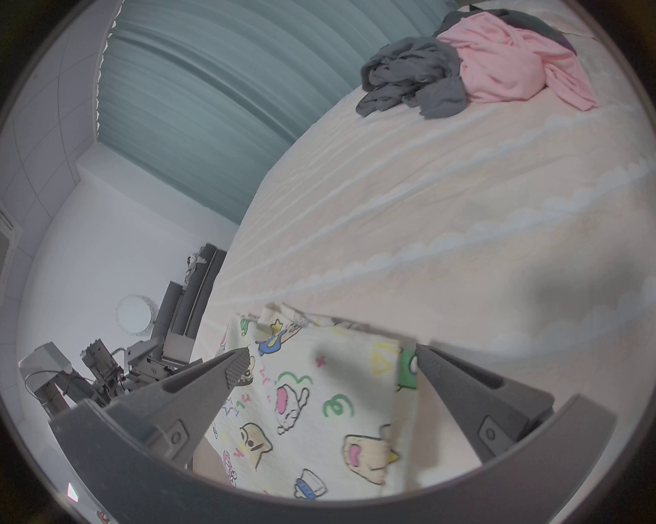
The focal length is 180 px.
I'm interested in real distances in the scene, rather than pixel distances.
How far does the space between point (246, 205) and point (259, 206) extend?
1590 millimetres

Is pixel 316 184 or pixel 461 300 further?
pixel 316 184

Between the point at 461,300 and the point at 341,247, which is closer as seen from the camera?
the point at 461,300

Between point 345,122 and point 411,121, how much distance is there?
31.4cm

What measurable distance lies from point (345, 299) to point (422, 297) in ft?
0.23

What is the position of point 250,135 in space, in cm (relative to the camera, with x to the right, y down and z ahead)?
(-68.2, -112.8, 128.3)

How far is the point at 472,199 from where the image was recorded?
0.354ft

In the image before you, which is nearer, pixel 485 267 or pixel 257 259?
pixel 485 267

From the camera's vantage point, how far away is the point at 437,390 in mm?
62

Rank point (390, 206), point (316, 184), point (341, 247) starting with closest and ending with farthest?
point (390, 206) → point (341, 247) → point (316, 184)

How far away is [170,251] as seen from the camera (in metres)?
1.86

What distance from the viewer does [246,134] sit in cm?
127.5

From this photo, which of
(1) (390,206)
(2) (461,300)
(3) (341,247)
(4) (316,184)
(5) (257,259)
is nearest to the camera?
(2) (461,300)

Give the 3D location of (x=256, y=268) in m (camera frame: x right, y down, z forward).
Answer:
(-0.163, 0.014, 0.390)

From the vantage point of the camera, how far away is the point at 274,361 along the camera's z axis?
13.9cm

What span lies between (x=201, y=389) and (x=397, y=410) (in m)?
0.09

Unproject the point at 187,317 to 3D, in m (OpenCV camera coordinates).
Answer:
(-1.614, 0.622, 1.655)

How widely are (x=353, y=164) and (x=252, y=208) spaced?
770mm

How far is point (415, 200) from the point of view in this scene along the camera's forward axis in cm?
15.0

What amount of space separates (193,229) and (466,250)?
102.01 inches

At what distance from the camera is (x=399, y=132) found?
218 mm

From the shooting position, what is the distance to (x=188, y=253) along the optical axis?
2.03 m

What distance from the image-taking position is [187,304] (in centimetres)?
169.2
